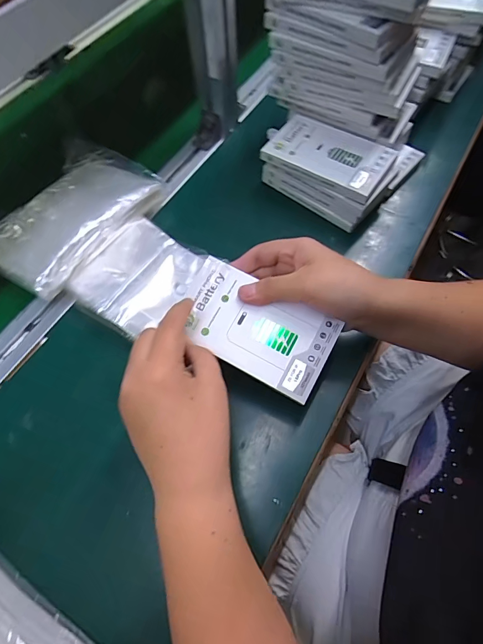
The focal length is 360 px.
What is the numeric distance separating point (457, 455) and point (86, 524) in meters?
0.396

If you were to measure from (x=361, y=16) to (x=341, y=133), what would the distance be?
4.20 inches

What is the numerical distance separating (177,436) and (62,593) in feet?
0.967

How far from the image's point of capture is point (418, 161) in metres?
0.452

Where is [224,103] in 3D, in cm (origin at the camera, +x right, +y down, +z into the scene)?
(-2.2, -28.5, 47.5)

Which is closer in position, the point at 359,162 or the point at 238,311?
the point at 238,311

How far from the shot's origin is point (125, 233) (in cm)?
40.3

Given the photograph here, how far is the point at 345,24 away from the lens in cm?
33.5

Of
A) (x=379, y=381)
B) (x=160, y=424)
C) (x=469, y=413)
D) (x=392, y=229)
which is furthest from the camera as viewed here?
(x=379, y=381)

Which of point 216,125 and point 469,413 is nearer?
point 469,413

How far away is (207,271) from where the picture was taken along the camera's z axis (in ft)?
1.054

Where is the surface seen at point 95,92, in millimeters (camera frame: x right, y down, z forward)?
(-299, -469, 741)

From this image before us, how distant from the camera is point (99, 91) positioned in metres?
0.737

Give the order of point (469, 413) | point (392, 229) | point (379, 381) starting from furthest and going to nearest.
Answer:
point (379, 381) → point (392, 229) → point (469, 413)

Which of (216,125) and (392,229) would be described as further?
(216,125)

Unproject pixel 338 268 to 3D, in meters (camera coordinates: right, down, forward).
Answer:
(0.078, -0.043, 0.291)

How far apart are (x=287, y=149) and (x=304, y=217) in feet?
0.263

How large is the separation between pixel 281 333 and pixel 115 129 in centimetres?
75.6

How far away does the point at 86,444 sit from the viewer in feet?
1.484

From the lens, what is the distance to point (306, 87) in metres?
0.407

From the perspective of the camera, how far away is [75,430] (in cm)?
45.1

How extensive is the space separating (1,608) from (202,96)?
0.545 m

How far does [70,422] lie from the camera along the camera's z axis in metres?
0.450
